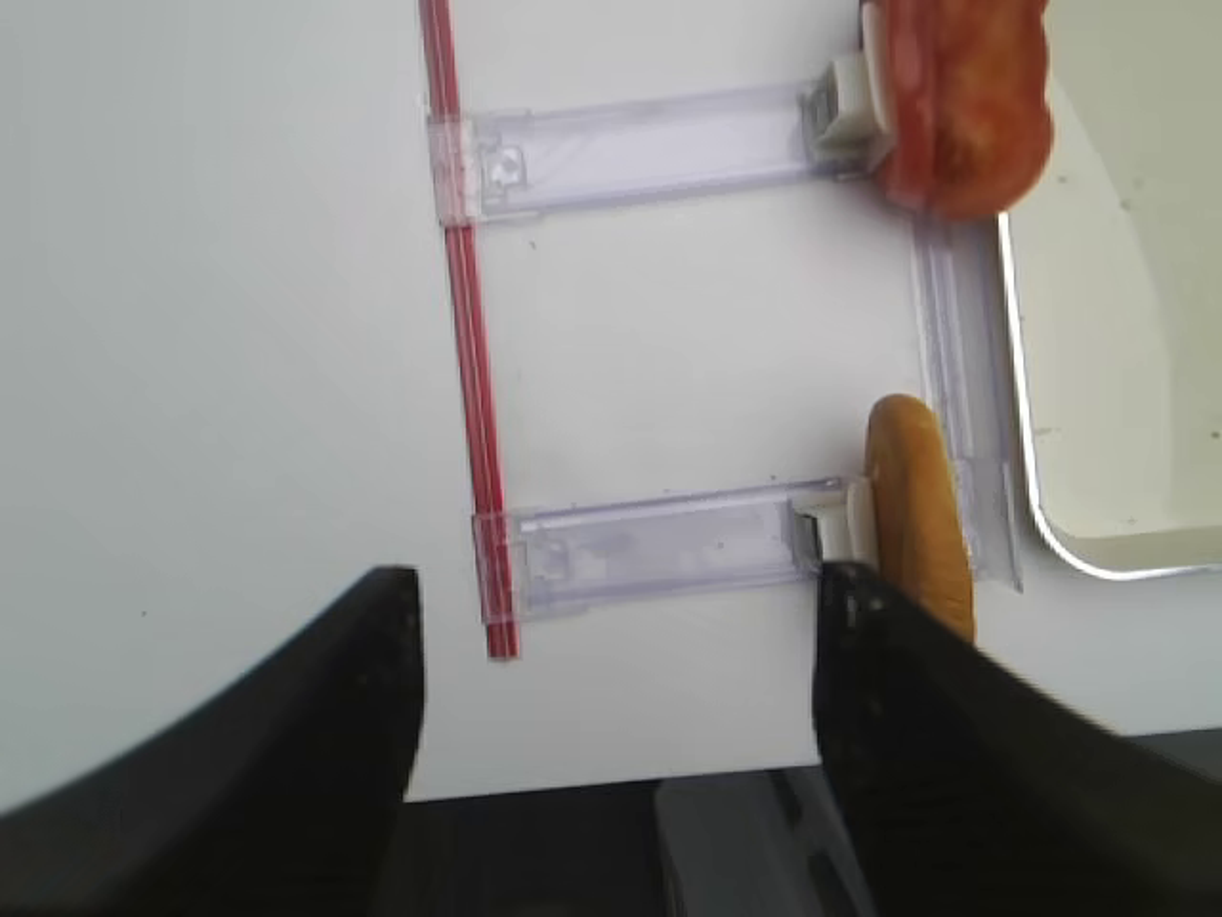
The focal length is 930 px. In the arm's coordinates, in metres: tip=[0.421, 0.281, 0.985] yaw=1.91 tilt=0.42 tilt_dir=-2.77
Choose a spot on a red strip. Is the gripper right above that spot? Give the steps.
Red strip: at (499, 610)
Going straight down, the gripper lands at: (621, 519)
Gap right in the image ≈ -0.044 m
Gap up in the image ≈ -0.032 m
Image right, in the arm's axes = (cos(yaw), sin(yaw)) = (cos(1.91), sin(1.91)) = (-0.333, 0.943)
Image up, in the arm's axes = (-sin(yaw), cos(yaw)) = (-0.943, -0.333)
Move = gap right × image right + gap up × image up = -0.044 × (-0.333, 0.943) + (-0.032) × (-0.943, -0.333) = (0.045, -0.031) m
Target = tip + move = (0.421, 0.281) + (0.045, -0.031) = (0.466, 0.250) m
Length of the move = √(0.045² + (-0.031)²) = 0.055 m
Lined up (within 0.02 m)? 0.055 ≥ 0.02, so no
